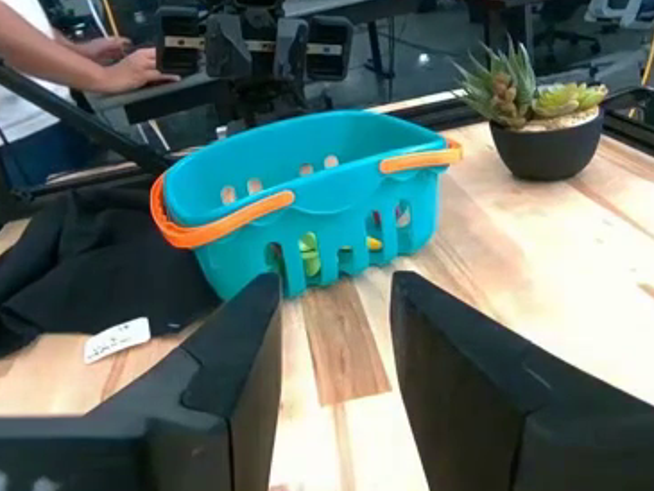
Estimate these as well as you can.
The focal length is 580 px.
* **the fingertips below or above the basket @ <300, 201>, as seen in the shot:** Below.
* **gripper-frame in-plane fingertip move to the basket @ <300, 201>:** Left 4 millimetres, down 87 millimetres.
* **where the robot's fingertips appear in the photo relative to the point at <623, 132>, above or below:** Below.
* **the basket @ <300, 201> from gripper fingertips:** 288 millimetres.
